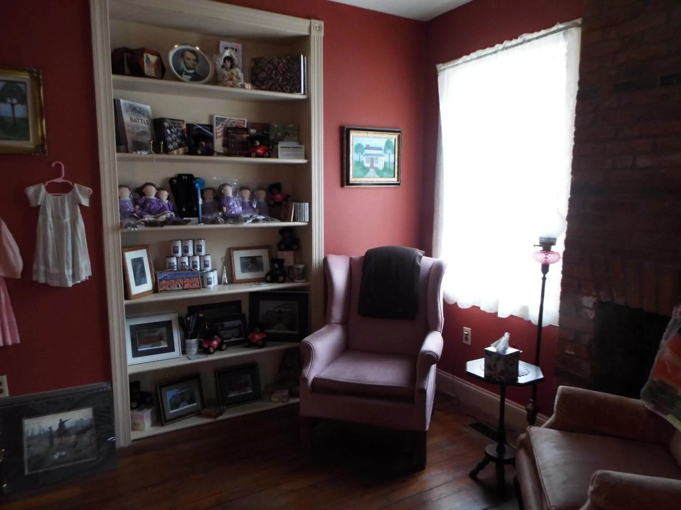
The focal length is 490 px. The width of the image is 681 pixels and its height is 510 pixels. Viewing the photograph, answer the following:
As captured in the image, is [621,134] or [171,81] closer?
[621,134]

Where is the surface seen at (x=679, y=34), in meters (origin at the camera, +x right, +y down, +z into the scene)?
(1.26, -0.82, 1.81)

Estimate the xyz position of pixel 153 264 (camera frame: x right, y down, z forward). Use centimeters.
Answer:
(-109, 5, 284)

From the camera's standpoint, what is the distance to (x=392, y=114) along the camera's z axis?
131 inches

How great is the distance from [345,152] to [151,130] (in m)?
1.17

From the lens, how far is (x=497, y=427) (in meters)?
2.85

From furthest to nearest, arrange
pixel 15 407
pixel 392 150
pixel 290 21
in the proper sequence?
pixel 392 150, pixel 290 21, pixel 15 407

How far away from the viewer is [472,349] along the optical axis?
315 cm

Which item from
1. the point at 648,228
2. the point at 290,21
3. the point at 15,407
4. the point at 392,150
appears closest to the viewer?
the point at 648,228

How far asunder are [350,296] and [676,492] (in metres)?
1.96

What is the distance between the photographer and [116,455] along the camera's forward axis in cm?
244

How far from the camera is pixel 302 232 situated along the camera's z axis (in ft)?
10.4

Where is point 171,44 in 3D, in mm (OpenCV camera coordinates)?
(-964, -1200, 2771)

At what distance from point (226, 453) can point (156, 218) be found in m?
1.31

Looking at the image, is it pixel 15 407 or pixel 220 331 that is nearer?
pixel 15 407

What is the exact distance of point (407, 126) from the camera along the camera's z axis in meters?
3.39

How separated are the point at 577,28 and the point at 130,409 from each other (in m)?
3.00

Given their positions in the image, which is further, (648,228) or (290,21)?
(290,21)

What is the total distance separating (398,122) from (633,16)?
160cm

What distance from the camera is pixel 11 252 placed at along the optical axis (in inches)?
87.7

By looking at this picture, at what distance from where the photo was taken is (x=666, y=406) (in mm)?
1667

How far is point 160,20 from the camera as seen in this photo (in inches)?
103

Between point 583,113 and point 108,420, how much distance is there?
2710 millimetres
